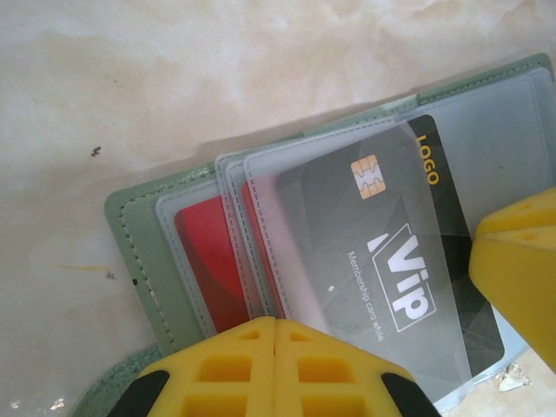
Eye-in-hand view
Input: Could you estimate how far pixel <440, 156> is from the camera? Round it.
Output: 11 centimetres
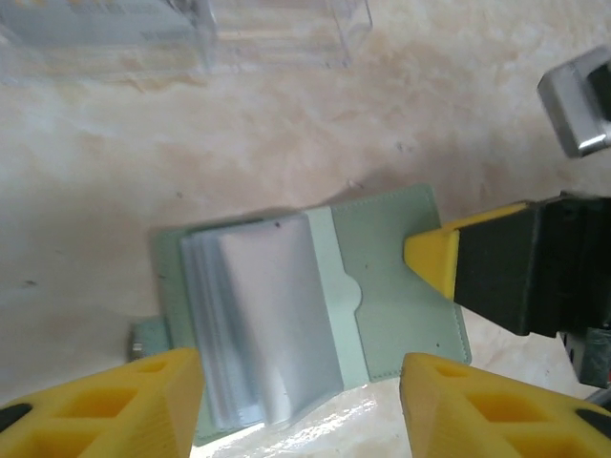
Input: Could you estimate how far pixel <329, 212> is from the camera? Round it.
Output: 22 centimetres
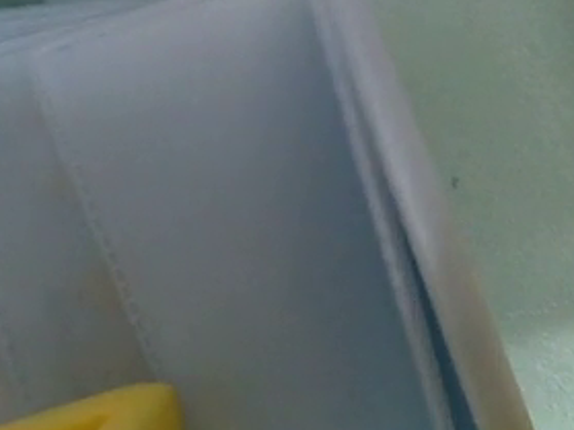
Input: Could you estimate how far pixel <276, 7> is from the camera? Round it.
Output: 11 centimetres
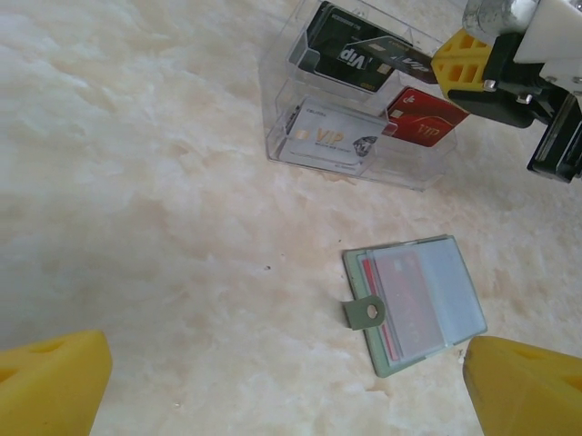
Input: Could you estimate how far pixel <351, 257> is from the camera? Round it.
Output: 30 centimetres
